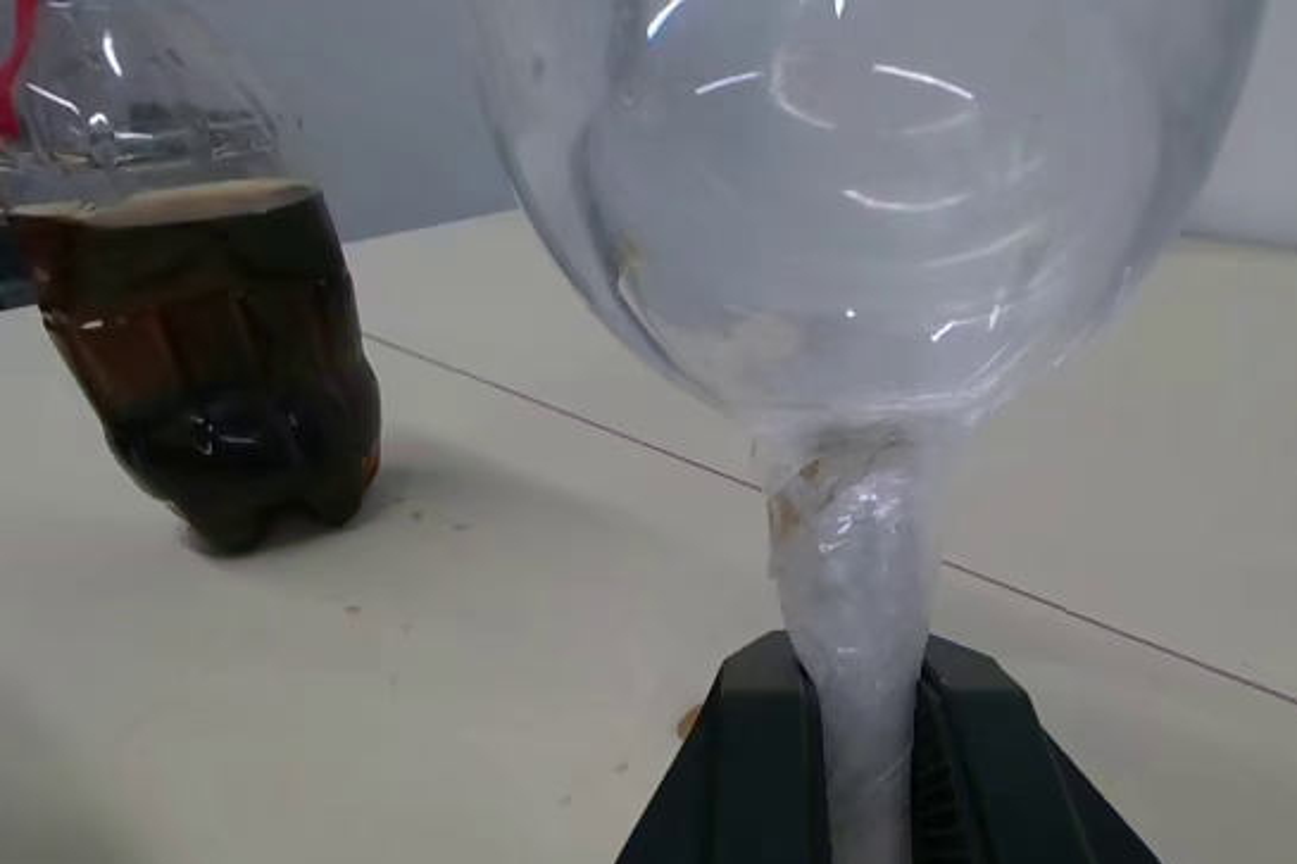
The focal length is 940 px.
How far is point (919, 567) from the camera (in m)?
0.08
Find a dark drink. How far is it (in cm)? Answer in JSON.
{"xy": [212, 346], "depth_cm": 22.5}
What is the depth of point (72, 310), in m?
0.21
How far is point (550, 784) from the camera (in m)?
0.18
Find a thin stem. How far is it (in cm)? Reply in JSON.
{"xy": [865, 624], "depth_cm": 8.1}
